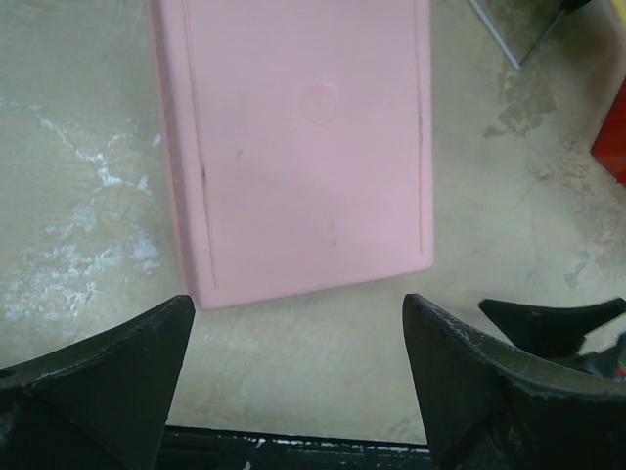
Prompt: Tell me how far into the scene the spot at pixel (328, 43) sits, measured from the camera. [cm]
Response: 25.5 centimeters

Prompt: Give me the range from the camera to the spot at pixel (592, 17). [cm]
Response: 45.5 centimeters

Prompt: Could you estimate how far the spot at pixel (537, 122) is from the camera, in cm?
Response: 44.8 centimeters

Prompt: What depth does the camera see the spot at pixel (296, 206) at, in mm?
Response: 265 millimeters

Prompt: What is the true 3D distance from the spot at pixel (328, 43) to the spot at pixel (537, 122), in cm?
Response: 31.9 centimeters

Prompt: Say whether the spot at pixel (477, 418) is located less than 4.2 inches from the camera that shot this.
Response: Yes

